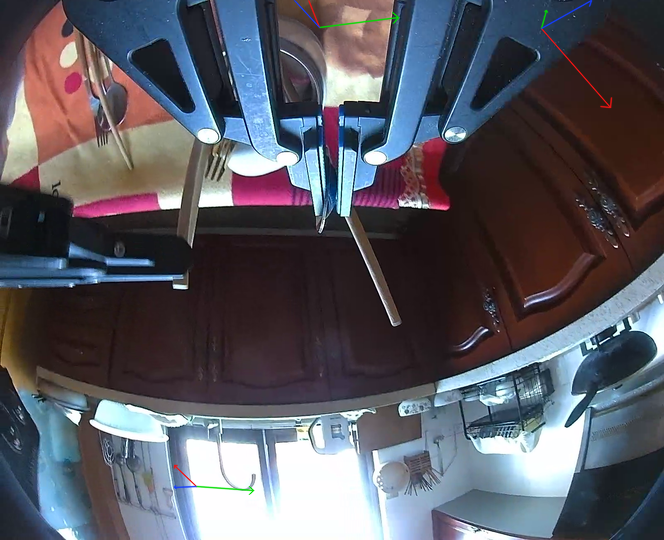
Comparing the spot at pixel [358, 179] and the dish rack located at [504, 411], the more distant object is the dish rack located at [504, 411].
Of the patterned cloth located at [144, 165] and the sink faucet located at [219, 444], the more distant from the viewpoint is the sink faucet.
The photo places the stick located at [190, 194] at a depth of 12 centimeters.
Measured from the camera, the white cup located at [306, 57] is 10 centimeters away.
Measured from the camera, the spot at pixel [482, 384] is 98 centimeters away.
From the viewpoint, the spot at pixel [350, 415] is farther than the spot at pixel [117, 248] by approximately 83 centimeters.
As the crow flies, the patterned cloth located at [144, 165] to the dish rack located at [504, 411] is 160 centimeters.
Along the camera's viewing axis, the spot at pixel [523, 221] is 52 centimeters out.
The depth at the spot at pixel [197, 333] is 78 centimeters.
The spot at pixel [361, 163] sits 8 centimeters from the camera.
